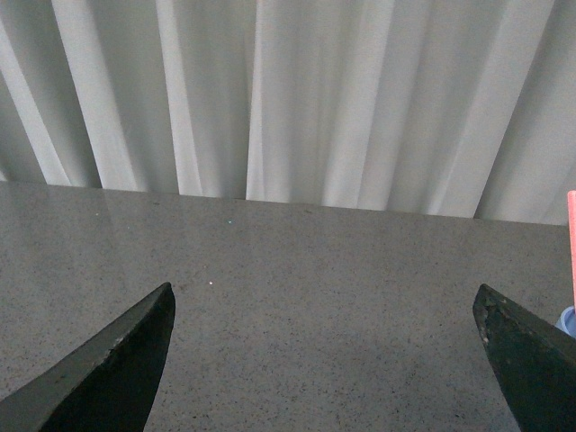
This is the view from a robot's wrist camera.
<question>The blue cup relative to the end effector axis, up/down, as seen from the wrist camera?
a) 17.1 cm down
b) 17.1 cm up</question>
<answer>a)</answer>
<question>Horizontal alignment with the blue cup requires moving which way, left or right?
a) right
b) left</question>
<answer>a)</answer>
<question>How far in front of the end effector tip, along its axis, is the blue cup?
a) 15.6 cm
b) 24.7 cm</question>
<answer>a)</answer>
